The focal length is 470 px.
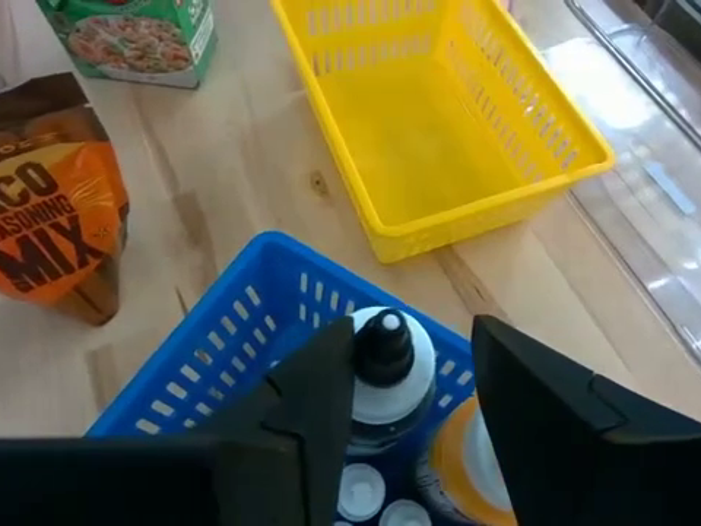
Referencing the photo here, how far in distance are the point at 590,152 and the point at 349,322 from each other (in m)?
0.157

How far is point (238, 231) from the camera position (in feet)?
0.788

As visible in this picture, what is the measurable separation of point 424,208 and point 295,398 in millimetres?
190

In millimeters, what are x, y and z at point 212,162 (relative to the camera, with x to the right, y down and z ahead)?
(-73, -53, 259)

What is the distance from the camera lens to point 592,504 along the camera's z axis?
0.059m

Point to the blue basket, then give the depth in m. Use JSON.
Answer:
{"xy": [208, 358], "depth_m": 0.174}

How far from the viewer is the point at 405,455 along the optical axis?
0.173 m

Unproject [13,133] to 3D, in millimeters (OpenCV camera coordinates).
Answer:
(-92, -36, 135)

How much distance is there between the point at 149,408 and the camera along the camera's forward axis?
156 millimetres

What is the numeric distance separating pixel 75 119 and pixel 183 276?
9.9 centimetres

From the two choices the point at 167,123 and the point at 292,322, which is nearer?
the point at 292,322

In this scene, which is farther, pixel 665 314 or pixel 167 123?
pixel 167 123

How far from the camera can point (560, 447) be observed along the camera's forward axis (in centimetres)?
6.6

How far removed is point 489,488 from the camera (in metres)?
0.110

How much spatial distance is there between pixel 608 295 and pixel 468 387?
0.105 m

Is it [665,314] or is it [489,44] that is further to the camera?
[489,44]

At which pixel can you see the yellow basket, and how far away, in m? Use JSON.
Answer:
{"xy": [425, 123], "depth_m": 0.274}

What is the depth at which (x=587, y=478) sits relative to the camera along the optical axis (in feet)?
0.195

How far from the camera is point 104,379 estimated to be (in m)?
0.207
